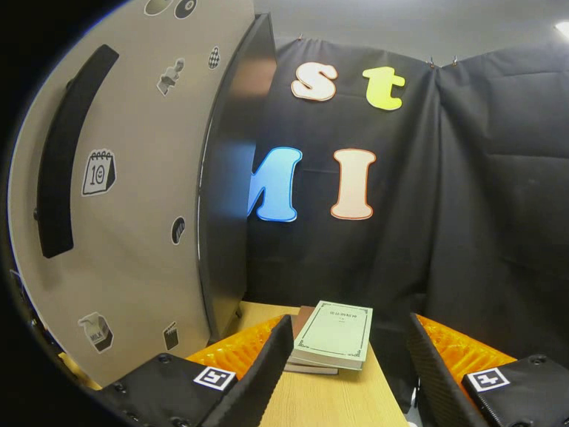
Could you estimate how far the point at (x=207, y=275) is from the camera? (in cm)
~39.3 centimeters

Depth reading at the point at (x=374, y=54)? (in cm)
~75.8 centimeters

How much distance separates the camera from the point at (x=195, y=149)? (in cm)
~33.7 centimeters

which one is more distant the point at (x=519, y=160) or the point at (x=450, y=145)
the point at (x=450, y=145)

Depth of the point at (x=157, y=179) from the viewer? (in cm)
~26.2 centimeters

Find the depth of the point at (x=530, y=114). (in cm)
~32.8 centimeters

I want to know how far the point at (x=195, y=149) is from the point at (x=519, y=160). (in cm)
~78.0 centimeters

